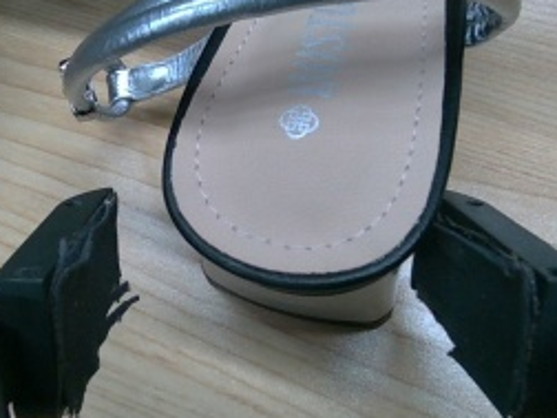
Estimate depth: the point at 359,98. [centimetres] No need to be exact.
Estimated at 9 centimetres.

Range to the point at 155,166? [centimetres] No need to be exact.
Roughly 15 centimetres.

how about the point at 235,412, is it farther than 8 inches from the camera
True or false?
false

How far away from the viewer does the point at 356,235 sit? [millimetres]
I'd say 83 millimetres.

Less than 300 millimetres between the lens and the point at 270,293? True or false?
true

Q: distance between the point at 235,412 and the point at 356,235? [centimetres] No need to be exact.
6 centimetres or so.

